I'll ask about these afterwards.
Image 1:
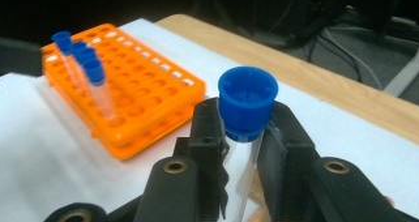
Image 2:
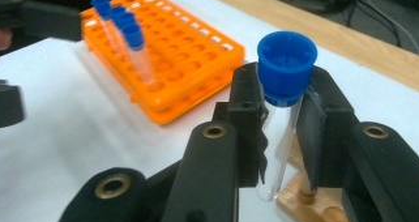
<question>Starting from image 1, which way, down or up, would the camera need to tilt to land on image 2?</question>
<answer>down</answer>
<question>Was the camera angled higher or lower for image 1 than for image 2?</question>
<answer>higher</answer>
